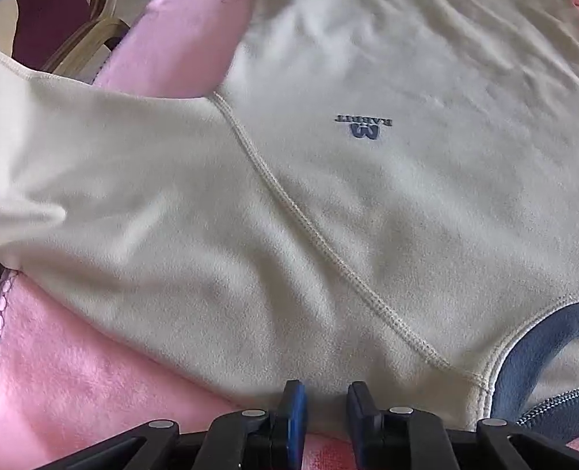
- I need to know: is the pink-covered bench at column 94, row 406 nearer the camera than point column 408, row 77 is? Reply YES or NO.
- YES.
- Nearer to camera: point column 310, row 65, or the sweatshirt at column 410, row 147?
- The sweatshirt at column 410, row 147.
- How far does point column 25, row 89 lie from the point of view of this shot in mm?
- Roughly 226 mm.
- When you look at this picture and think about how far things are from the camera, which would you say is nearer, point column 459, row 74 or point column 130, row 243?
- Point column 130, row 243.
- Point column 231, row 433 — depth in mm?
- Roughly 88 mm.
- Depth estimate for point column 190, row 142, please. Give it in mm.
- Roughly 233 mm.
- Quick check: how far is the sweatshirt at column 410, row 147 from the pink-covered bench at column 94, row 406 in mm?
- Roughly 206 mm.
